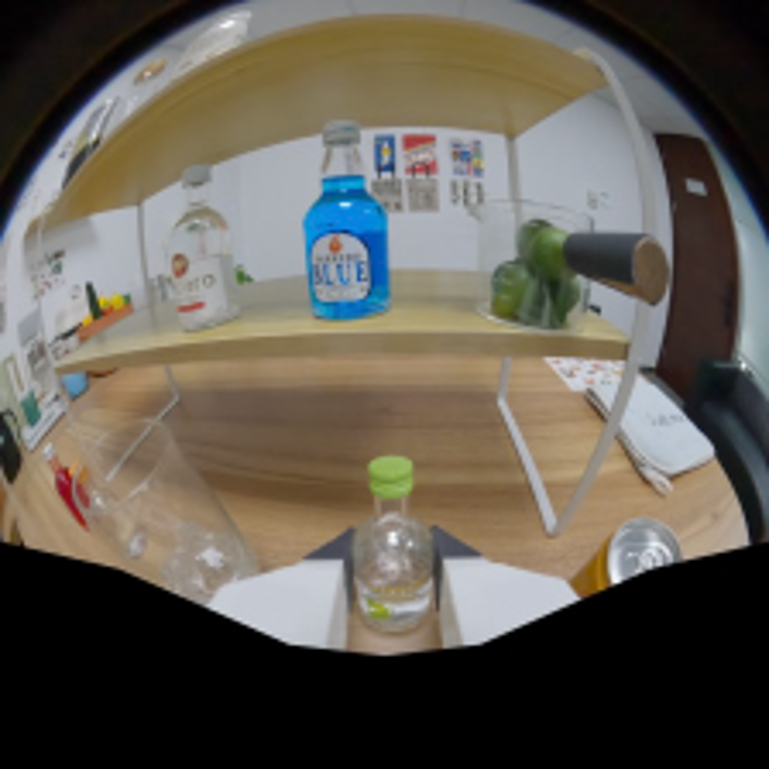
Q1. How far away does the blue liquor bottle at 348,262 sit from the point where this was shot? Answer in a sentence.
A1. The camera sees the blue liquor bottle at 348,262 at a depth of 11.7 centimetres.

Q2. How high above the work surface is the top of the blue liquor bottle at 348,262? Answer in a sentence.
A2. The top of the blue liquor bottle at 348,262 is 25.0 centimetres above the work surface.

